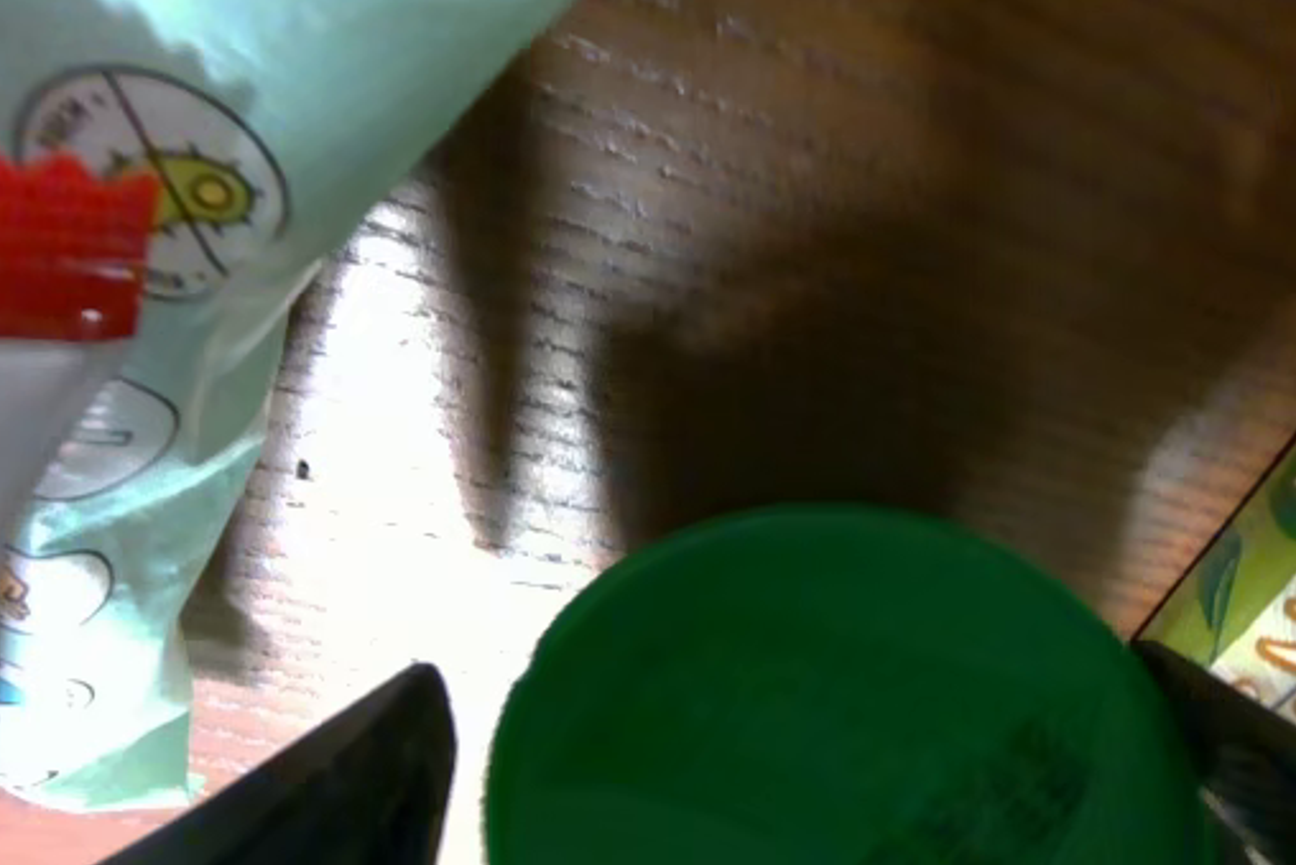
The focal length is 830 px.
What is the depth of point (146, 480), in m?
0.061
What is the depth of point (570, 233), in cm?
8.0
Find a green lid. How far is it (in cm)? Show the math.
Pixel: (830, 705)
Edge pixels: (511, 696), (1159, 696)
Span in pixels = 1159 - 511 = 648 px
Real span ≈ 6.3 cm
Distance = focal length * real span / span in pixels = 830 * 6.3 / 648 = 8.1 cm
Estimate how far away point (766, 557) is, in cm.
8.5
